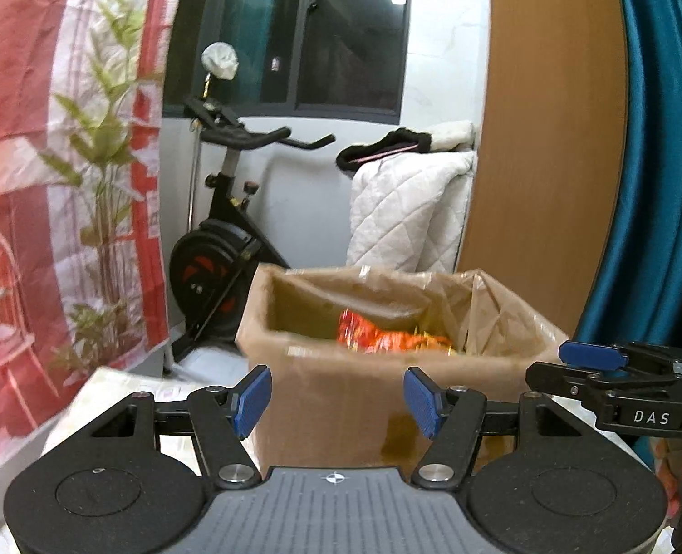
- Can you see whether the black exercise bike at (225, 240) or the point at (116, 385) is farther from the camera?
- The black exercise bike
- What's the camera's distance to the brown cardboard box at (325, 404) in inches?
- Around 10.4 inches
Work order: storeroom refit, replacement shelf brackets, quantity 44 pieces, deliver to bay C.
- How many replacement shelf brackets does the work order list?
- 44 pieces
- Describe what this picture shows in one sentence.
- A gripper with blue-tipped fingers faces an open, lined box holding a shiny packet, with an exercise bike, a quilted cover and curtains in the room behind.
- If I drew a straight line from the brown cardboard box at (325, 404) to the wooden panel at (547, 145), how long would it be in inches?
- Around 25.7 inches
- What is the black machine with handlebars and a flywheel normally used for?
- Indoor cycling exercise
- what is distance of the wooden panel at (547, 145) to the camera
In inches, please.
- Around 22.9 inches
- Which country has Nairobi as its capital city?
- Kenya
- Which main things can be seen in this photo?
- Gripper, box, packet, exercise bike, quilted cover, curtains, window
